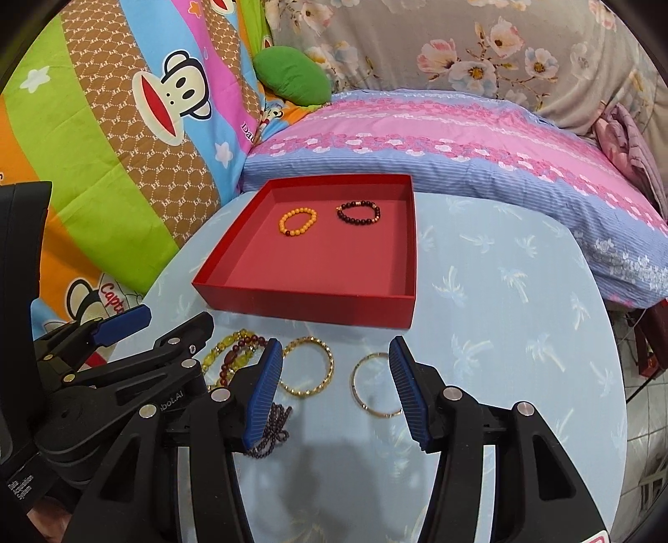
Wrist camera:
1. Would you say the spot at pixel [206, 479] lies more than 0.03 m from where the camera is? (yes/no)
yes
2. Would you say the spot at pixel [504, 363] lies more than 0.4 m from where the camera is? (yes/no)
no
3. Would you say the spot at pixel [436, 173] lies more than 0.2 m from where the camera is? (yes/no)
yes
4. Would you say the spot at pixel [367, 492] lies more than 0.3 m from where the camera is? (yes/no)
no
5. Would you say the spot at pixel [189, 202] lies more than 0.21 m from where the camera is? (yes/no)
yes
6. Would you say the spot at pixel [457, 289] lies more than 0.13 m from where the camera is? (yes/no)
yes
